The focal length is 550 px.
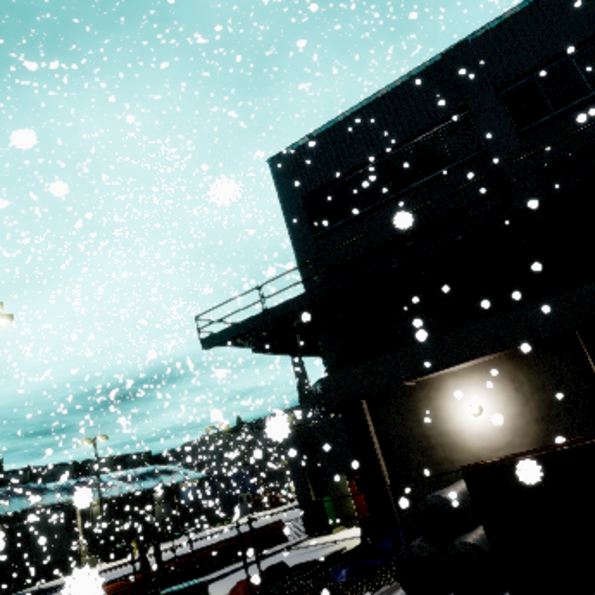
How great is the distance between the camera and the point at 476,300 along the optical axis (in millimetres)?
18169

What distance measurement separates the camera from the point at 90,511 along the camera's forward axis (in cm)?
6391

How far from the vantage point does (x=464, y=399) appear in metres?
18.1

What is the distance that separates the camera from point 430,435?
18.6 m

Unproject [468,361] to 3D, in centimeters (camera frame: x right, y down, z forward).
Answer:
(491, 173, 1679)

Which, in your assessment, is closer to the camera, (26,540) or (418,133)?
(418,133)

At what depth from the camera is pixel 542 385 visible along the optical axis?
55.7 feet

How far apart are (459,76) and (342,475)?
19455 mm

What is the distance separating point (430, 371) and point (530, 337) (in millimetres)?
3021

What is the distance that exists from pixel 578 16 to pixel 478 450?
13953 millimetres

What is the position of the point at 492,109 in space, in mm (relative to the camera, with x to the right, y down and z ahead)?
(6427, -6349, 18223)

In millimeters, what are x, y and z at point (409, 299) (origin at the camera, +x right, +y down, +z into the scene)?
(3771, -77, 19355)

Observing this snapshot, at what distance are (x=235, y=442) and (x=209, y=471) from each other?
568 centimetres

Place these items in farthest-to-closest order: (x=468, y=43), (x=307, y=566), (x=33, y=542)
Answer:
(x=33, y=542), (x=468, y=43), (x=307, y=566)

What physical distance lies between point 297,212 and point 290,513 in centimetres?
4140

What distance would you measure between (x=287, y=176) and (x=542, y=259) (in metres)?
10.2

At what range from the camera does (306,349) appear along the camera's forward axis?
25.6m

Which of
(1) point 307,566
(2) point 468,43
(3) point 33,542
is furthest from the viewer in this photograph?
(3) point 33,542

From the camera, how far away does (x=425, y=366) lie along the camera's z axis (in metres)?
17.5

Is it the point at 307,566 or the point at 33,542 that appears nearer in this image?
the point at 307,566

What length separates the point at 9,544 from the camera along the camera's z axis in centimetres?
3686

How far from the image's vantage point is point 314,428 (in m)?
29.9

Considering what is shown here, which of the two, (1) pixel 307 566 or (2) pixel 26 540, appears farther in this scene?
(2) pixel 26 540
